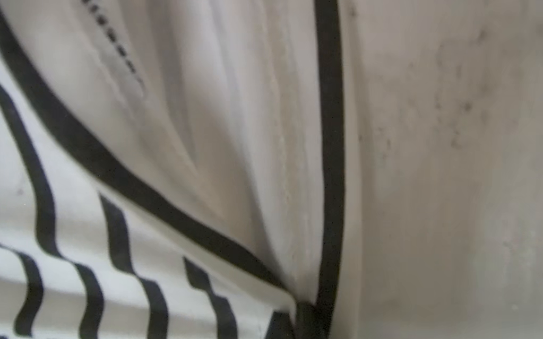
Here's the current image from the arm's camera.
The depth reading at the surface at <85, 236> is 102 mm.
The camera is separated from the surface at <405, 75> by 72 mm.
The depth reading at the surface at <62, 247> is 104 mm.
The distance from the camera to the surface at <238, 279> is 95 mm.
